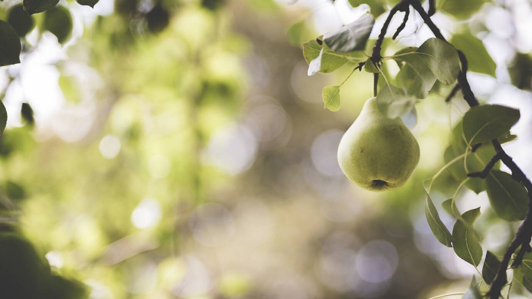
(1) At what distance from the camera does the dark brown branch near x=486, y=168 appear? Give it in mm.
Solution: 352 mm
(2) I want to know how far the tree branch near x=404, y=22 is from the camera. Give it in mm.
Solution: 331 mm
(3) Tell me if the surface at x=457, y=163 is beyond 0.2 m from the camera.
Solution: Yes
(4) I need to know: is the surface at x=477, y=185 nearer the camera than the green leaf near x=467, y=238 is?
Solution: No
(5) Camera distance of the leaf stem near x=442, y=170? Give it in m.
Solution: 0.366 m
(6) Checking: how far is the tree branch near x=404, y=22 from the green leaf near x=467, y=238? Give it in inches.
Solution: 7.4 in
